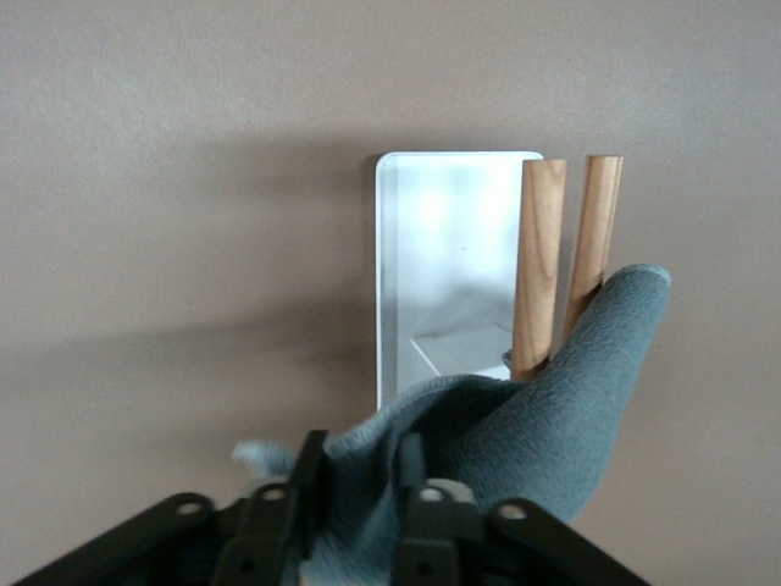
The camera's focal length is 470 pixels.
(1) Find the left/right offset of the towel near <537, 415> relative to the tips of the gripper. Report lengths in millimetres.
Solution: Probably 59 millimetres to the right.
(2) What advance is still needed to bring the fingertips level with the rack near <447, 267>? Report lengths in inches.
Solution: About 5.4 inches along the axis.
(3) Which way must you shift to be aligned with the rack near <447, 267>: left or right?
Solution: Right, that's it.
